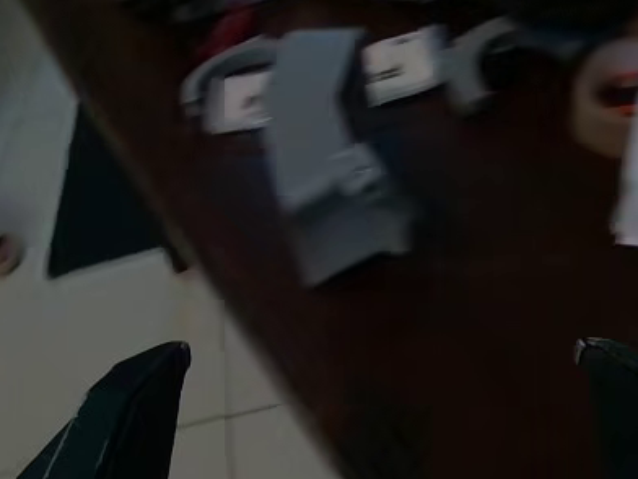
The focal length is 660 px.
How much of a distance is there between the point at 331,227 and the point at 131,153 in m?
0.136

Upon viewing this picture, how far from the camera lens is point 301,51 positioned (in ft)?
0.740

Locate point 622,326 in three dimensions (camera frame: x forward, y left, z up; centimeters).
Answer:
(18.5, -8.7, -2.5)

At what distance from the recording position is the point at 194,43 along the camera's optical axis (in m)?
0.381

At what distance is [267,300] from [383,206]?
51 mm

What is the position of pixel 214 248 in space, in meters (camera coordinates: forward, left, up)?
(0.245, 0.039, -0.003)

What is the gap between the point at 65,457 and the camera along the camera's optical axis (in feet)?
0.247

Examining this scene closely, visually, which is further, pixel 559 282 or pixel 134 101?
pixel 134 101

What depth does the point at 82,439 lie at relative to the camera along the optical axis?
0.255 feet

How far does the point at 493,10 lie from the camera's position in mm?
323

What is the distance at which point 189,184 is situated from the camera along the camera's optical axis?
0.905 ft

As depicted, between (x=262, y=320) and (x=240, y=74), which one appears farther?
(x=240, y=74)

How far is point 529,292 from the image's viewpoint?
20.0 cm

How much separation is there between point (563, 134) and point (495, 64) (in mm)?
50

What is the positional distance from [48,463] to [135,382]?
0.017 metres

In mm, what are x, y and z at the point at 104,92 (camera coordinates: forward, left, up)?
(359, 115, 79)

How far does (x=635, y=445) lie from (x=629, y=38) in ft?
0.737

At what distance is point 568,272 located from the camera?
0.202 m

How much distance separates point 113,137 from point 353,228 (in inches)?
6.41

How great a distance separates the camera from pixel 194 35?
389 mm

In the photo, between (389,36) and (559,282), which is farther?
(389,36)
